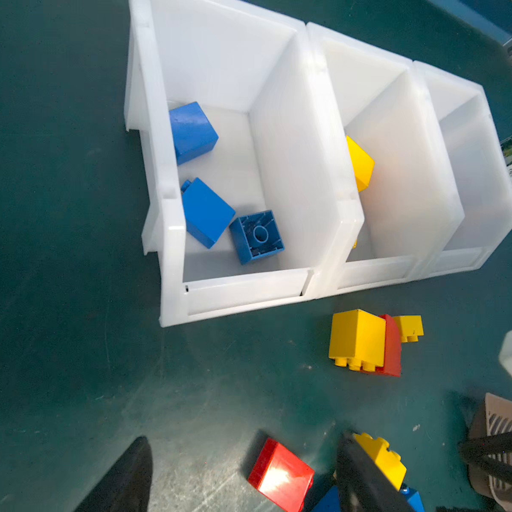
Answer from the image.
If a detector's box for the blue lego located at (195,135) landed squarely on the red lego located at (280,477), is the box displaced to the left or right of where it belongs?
right
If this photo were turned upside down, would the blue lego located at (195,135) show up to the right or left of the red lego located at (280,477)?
right
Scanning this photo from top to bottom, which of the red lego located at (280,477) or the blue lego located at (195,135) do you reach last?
the red lego
